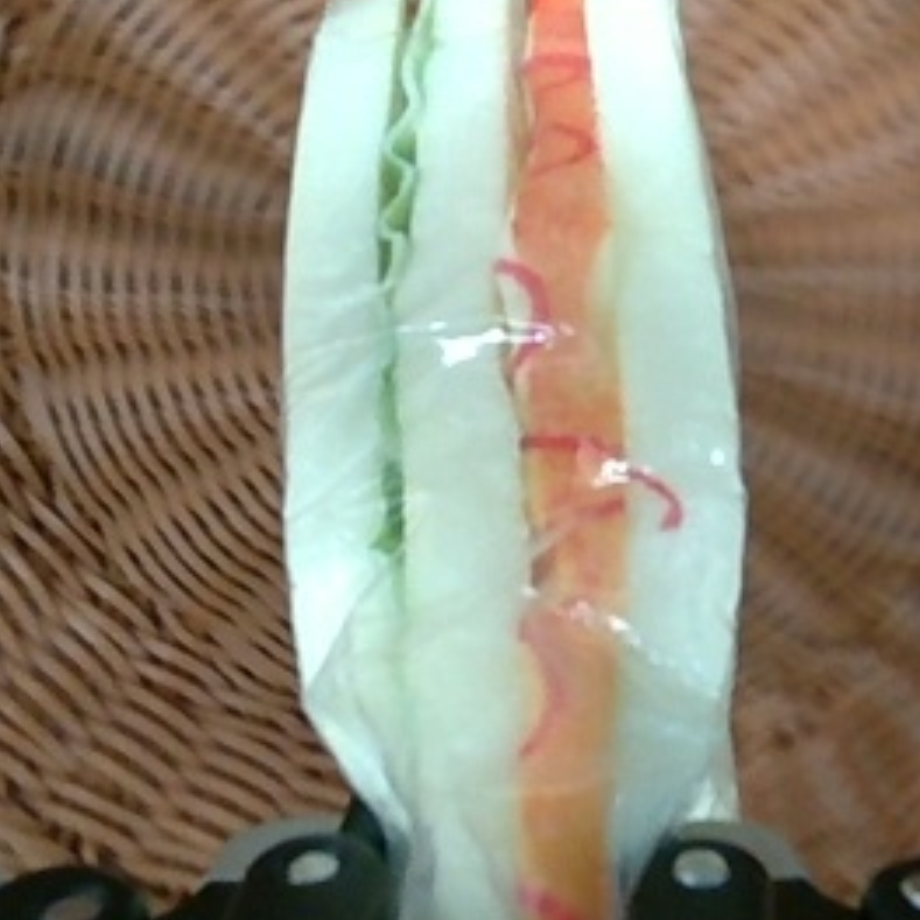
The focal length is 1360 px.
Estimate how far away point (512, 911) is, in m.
0.132
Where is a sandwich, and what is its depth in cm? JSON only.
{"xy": [512, 519], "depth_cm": 14.6}
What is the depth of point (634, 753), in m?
0.138
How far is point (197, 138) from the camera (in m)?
0.274
